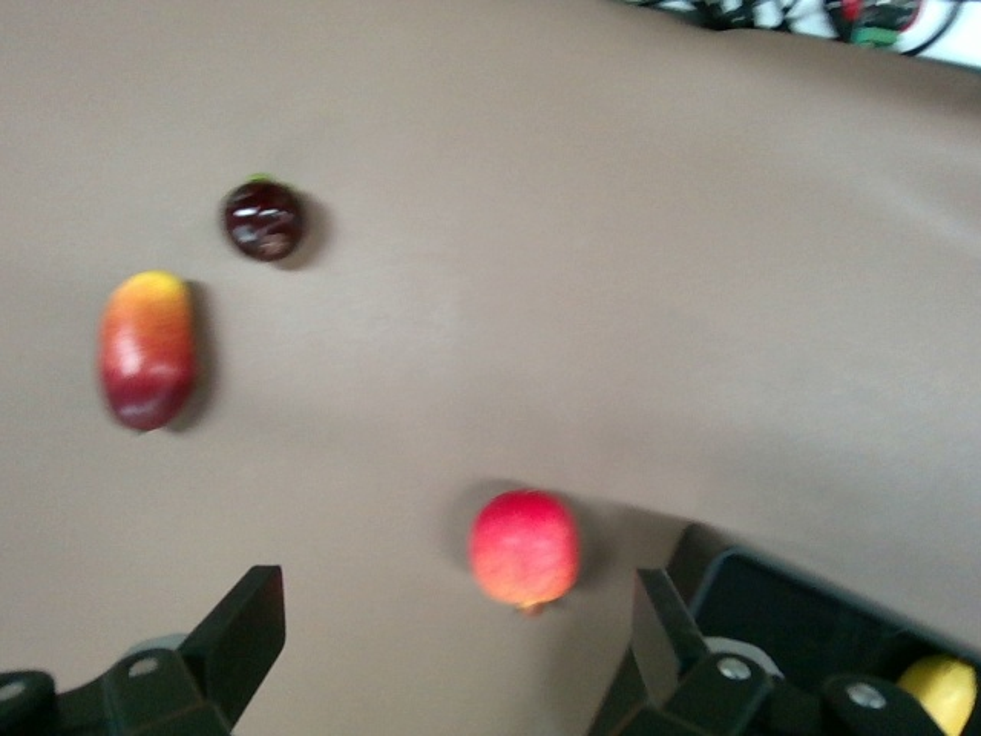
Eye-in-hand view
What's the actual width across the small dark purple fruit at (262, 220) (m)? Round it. 0.06
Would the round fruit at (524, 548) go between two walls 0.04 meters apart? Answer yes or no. no
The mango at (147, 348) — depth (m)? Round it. 0.43
